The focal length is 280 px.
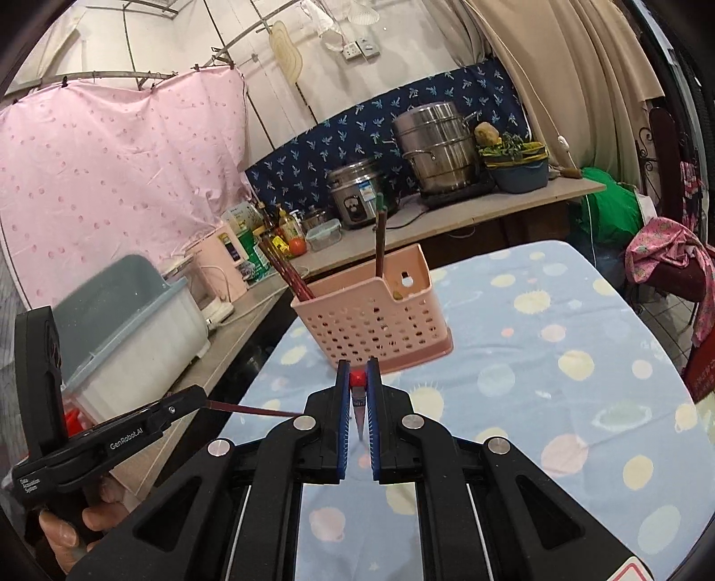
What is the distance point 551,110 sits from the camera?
2.474 feet

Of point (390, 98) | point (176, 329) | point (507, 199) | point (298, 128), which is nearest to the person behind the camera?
point (176, 329)

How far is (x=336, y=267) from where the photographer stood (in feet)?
2.869

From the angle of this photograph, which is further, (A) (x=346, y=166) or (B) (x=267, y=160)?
(B) (x=267, y=160)

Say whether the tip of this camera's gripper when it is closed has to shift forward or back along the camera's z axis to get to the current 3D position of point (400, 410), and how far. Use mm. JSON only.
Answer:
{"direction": "back", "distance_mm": 41}

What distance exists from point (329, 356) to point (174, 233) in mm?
862

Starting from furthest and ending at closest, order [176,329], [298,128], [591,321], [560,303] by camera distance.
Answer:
1. [298,128]
2. [176,329]
3. [560,303]
4. [591,321]

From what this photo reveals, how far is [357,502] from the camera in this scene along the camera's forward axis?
23.6cm

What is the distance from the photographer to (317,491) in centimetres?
26.4

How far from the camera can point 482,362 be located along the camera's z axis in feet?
1.069

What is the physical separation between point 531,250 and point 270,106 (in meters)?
1.485

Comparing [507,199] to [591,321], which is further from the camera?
[507,199]

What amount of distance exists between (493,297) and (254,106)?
1.579 metres

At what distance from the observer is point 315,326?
15.36 inches

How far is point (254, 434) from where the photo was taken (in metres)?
0.390

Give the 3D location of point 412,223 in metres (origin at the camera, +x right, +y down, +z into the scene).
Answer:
(0.180, -0.260, 0.896)

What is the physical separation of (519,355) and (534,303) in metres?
0.113

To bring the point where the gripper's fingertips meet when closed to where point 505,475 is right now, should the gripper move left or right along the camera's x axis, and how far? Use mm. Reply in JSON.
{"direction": "right", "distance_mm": 37}

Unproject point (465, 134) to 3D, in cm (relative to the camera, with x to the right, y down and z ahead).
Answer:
(37.6, -58.8, 80.3)

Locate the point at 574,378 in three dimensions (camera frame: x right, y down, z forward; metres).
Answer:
(0.240, 0.087, 0.231)

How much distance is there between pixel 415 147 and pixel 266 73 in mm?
1057

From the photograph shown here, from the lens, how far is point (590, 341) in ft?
0.834

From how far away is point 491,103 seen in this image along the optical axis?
0.901 m

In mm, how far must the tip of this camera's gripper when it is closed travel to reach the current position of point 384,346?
253

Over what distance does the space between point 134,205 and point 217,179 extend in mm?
525

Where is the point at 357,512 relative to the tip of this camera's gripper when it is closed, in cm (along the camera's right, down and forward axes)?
(-0.3, 18.1, 9.5)

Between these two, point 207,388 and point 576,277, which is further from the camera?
point 207,388
